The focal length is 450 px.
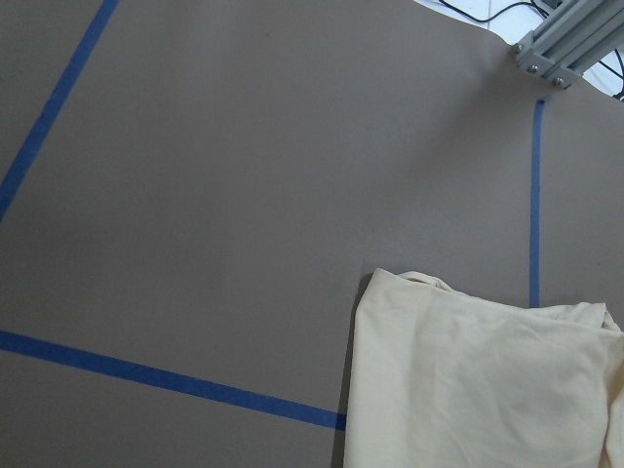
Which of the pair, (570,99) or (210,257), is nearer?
(210,257)

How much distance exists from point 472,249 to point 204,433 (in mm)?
250

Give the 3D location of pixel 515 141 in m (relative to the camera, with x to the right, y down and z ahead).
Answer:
(0.194, -0.091, 0.434)

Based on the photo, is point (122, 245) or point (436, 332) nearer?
point (122, 245)

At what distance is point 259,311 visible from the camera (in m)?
0.304

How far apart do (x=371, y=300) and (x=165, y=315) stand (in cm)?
14.2

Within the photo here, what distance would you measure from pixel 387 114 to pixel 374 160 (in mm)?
50

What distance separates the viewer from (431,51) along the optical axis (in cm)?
43.7

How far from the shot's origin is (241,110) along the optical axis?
349mm

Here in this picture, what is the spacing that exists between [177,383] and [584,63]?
471 mm

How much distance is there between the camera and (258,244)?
0.319m

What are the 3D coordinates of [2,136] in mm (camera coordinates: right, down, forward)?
(-198, -64, 288)

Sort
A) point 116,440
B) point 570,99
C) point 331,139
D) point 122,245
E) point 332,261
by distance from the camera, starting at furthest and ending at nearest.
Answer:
point 570,99 → point 331,139 → point 332,261 → point 122,245 → point 116,440

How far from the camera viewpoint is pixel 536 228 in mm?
409

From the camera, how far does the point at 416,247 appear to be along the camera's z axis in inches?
14.26

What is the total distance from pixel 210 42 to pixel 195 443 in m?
0.292

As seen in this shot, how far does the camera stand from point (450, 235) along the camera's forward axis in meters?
0.376

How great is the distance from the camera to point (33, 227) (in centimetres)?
27.7

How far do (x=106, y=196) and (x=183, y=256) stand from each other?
0.209 feet

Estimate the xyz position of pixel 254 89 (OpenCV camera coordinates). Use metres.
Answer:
(-0.046, -0.117, 0.359)

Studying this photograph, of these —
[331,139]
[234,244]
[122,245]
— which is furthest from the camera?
[331,139]

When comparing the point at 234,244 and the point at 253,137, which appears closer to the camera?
the point at 234,244

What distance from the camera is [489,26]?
646 mm
